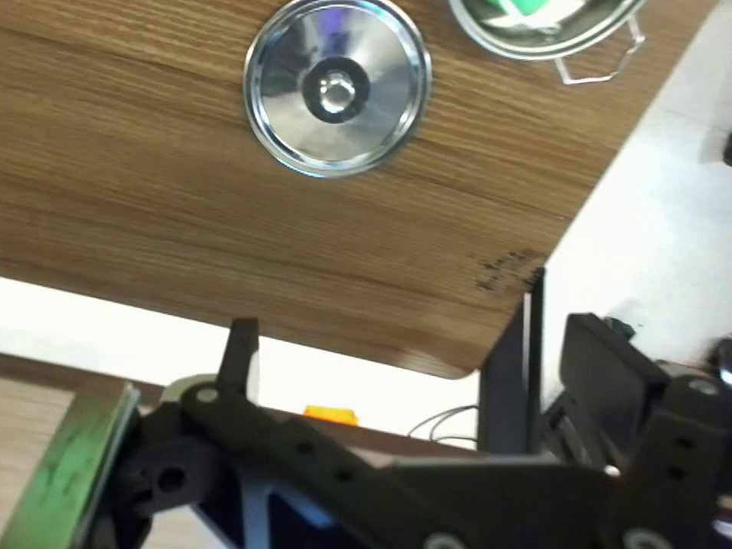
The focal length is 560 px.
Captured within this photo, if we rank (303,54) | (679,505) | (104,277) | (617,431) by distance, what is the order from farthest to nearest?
(104,277)
(303,54)
(617,431)
(679,505)

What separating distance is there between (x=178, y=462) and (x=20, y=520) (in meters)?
0.030

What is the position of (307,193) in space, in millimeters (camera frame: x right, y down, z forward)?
(-35, -48, 327)

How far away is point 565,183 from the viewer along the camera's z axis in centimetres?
33.5

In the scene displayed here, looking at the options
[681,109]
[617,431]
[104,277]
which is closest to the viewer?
[617,431]

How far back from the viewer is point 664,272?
4.035 feet

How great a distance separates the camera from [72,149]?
301 millimetres

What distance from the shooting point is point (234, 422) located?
101mm

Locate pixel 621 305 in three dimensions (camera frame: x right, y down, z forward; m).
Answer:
(0.553, 0.068, 1.269)

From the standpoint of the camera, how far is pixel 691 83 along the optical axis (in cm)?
101.5

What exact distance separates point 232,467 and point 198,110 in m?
0.243

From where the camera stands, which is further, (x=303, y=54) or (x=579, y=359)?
(x=303, y=54)

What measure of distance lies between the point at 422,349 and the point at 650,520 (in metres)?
0.323

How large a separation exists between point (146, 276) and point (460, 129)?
212 mm

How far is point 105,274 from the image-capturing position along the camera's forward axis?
346 millimetres

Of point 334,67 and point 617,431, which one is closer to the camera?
point 617,431

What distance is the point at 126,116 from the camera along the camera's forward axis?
294 millimetres

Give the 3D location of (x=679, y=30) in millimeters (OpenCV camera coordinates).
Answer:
(156, -122, 295)

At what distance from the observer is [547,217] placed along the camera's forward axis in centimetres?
34.7

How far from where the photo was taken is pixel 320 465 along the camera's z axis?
0.085 meters

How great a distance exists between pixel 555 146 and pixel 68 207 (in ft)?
0.931

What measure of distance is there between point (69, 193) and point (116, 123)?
0.055 metres

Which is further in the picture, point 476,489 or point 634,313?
point 634,313
